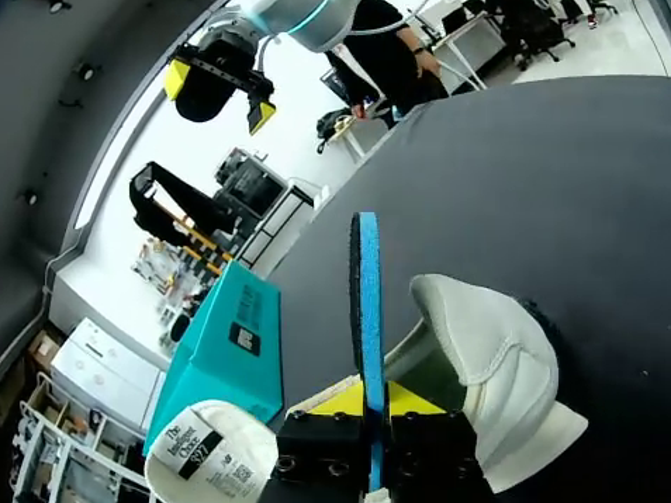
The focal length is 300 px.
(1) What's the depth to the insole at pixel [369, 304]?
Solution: 10.1 cm.
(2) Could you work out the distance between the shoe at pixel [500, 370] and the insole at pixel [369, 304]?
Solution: 5.2 cm.
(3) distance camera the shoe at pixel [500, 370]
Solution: 8.5 cm.
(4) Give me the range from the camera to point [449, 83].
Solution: 288.7 cm.
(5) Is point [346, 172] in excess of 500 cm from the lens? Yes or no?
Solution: No.
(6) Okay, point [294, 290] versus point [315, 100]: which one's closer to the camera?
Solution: Point [294, 290].
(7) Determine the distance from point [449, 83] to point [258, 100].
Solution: 344.6 cm.
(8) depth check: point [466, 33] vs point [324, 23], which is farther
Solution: Point [466, 33].
